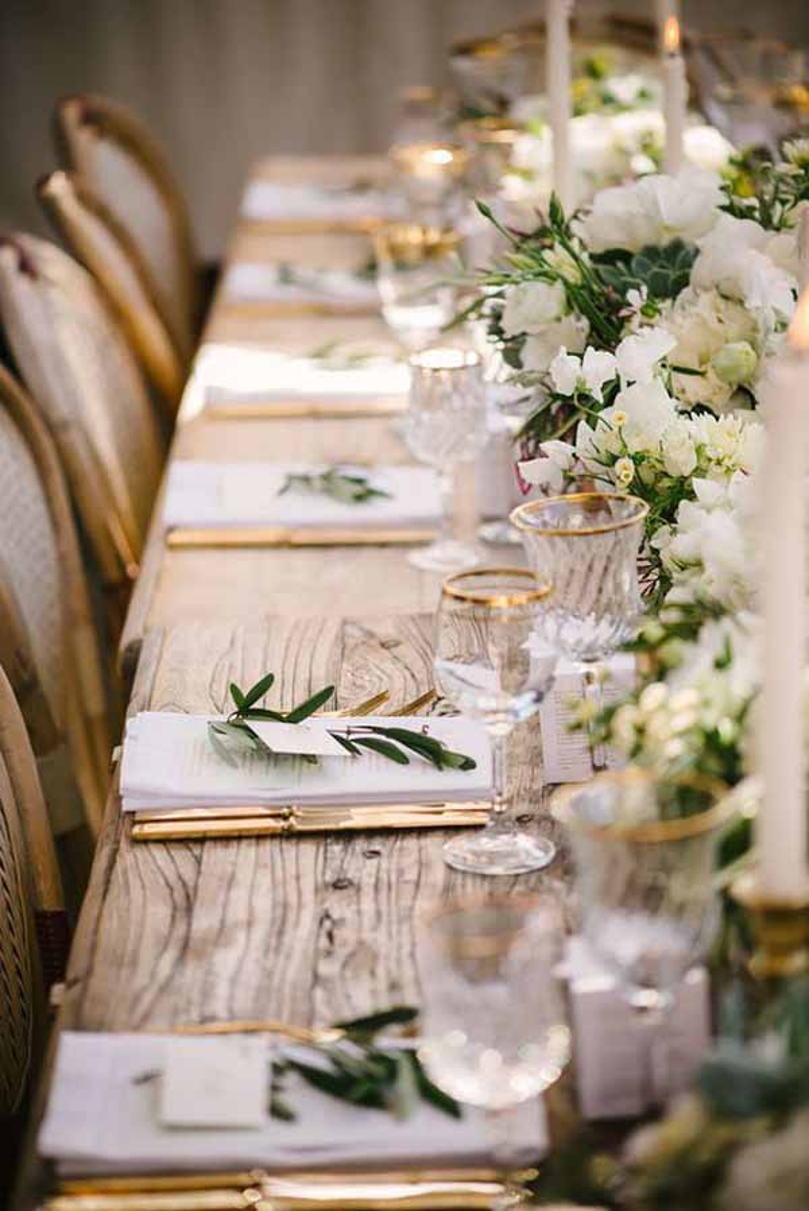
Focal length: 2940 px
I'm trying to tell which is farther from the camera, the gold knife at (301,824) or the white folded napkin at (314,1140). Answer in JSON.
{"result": "gold knife"}
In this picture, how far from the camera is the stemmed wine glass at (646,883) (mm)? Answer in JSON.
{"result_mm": 1310}
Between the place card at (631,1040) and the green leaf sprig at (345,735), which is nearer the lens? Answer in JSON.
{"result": "place card"}
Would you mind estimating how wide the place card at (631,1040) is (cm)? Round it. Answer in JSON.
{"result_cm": 7}
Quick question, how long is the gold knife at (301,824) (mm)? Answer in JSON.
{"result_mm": 202}
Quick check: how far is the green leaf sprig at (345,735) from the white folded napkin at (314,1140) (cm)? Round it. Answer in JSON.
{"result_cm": 42}
